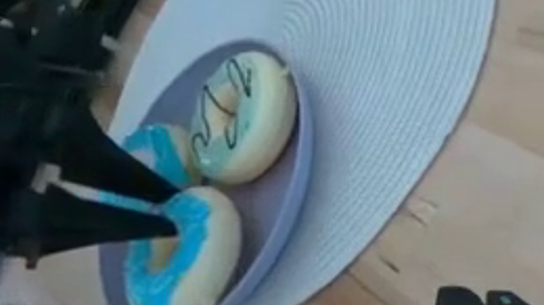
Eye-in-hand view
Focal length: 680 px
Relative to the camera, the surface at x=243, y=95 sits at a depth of 41.7 cm.
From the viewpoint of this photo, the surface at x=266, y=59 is 42.1 cm away.
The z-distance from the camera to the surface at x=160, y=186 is 41.6 cm.
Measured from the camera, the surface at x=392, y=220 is 34.0 cm away.
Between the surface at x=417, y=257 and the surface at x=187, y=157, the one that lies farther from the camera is the surface at x=187, y=157.
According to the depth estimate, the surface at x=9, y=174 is 37.9 cm from the camera.
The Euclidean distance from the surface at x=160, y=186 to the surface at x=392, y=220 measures 14.6 cm.
